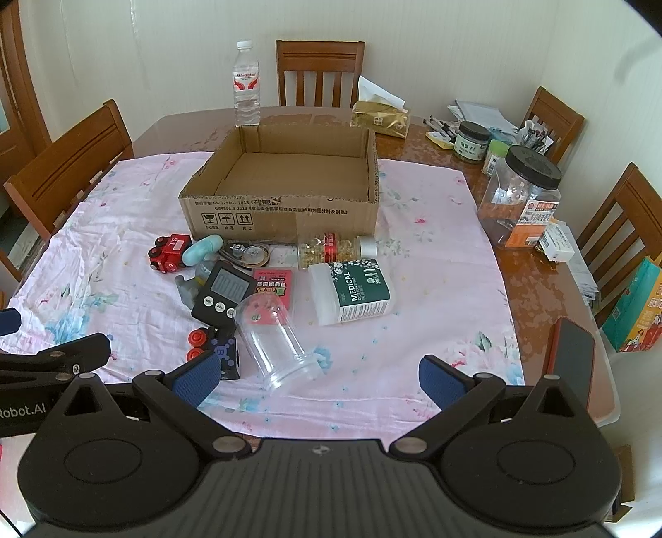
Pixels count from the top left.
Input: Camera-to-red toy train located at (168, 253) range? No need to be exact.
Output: 36 cm.
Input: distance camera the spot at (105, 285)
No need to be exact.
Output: 35 cm.
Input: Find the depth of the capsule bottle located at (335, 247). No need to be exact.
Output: 35 cm.
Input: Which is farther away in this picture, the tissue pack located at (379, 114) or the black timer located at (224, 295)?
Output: The tissue pack.
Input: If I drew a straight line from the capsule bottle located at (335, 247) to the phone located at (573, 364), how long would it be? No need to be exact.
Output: 34 cm.
